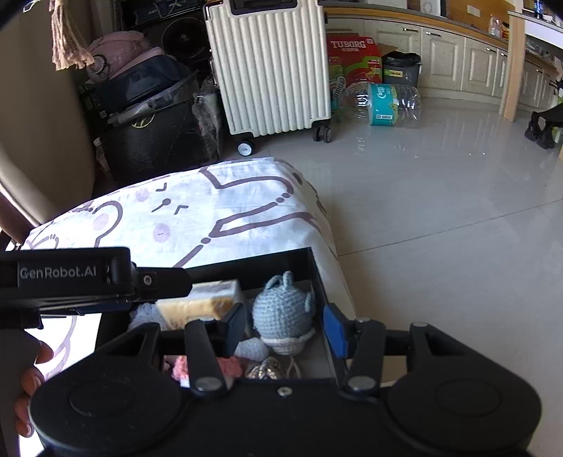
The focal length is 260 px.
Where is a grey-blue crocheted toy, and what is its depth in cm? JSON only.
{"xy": [282, 310], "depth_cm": 19.8}
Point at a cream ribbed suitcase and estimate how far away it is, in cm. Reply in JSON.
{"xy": [268, 46], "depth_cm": 60.7}
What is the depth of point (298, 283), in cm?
24.4
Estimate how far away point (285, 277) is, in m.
0.22
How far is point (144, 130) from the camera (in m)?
0.67
